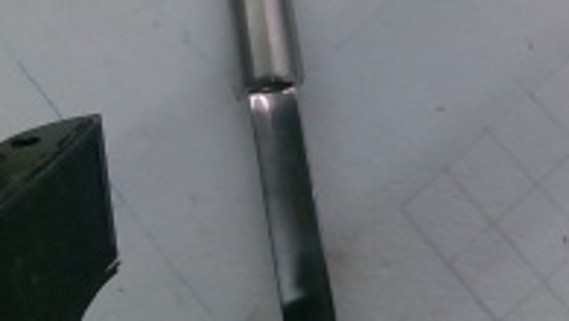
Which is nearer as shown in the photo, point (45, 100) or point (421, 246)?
point (421, 246)

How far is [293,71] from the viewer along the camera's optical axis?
0.697 feet

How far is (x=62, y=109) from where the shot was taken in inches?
9.51

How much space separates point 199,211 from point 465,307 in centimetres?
9.6

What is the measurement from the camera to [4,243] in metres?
0.069

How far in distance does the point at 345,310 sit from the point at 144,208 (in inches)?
3.10

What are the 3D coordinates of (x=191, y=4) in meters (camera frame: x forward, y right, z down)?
(0.239, -0.035, -0.059)

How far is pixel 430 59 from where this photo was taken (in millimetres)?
220

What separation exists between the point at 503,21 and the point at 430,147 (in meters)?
0.053

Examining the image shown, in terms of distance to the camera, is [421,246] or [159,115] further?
[159,115]

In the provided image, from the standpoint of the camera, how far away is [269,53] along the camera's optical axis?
21.2 centimetres

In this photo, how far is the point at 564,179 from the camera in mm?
206

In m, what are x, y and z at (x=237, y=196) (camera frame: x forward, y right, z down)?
(0.226, -0.016, 0.012)

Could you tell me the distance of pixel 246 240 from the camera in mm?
223

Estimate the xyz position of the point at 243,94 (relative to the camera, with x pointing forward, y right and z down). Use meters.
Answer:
(0.230, -0.014, -0.024)

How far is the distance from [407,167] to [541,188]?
0.045 meters

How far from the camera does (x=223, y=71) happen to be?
233mm

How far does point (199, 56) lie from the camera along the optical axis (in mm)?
235

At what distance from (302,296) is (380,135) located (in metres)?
0.060

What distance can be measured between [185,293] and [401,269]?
0.242 ft

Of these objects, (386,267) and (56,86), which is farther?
(56,86)
